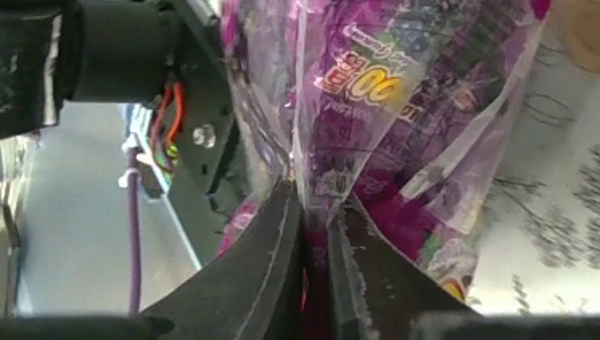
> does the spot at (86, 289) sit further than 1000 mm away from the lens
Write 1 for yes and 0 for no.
0
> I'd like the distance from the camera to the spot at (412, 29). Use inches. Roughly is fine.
5 in
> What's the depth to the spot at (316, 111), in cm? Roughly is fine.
12 cm
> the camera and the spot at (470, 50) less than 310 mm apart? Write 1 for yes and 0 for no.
1
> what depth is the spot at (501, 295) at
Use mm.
232 mm
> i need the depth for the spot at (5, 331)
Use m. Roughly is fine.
0.03 m
